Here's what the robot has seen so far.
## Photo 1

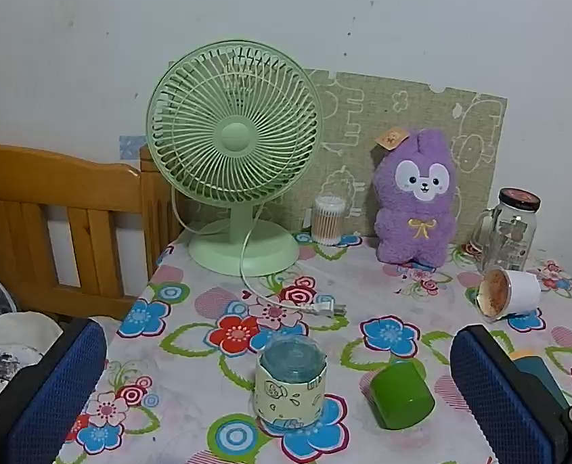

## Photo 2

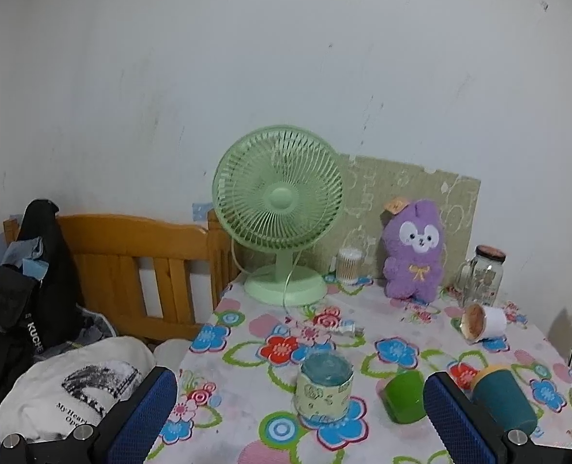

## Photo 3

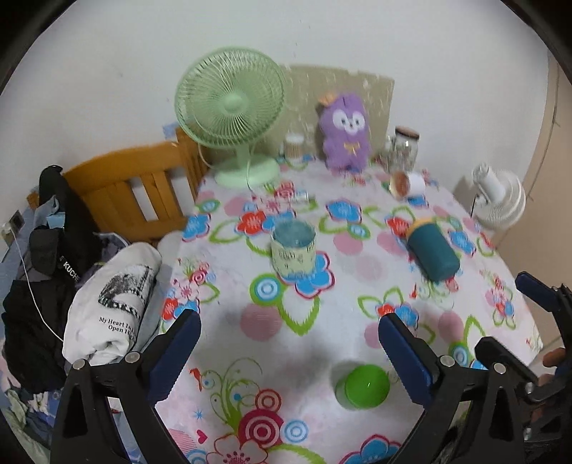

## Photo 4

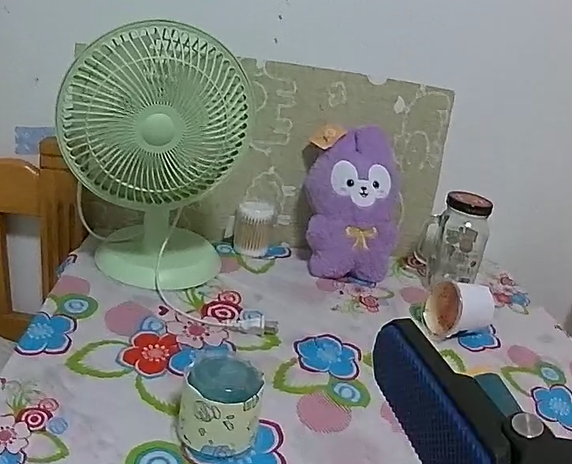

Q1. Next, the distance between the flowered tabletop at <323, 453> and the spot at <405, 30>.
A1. ~595 mm

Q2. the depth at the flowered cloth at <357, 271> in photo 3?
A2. Around 335 mm.

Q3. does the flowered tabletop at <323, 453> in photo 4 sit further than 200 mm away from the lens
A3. yes

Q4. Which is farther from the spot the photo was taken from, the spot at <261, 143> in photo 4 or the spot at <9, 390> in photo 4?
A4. The spot at <261, 143> in photo 4, by depth.

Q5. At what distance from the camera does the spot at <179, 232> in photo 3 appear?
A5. Approximately 665 mm.

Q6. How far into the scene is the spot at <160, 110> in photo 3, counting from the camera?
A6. It's roughly 451 mm from the lens.

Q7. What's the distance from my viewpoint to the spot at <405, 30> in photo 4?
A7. That's 690 mm.

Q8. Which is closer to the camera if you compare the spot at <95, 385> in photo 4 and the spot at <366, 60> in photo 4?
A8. The spot at <95, 385> in photo 4 is closer to the camera.

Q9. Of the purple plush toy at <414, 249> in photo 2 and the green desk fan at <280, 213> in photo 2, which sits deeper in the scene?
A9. Probably the purple plush toy.

